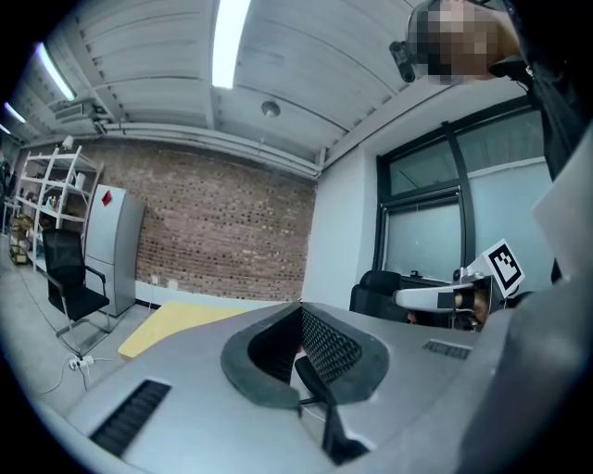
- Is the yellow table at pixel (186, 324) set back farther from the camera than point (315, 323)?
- yes
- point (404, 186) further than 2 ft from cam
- yes
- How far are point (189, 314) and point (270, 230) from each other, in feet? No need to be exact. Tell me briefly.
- Looks like 5 ft.
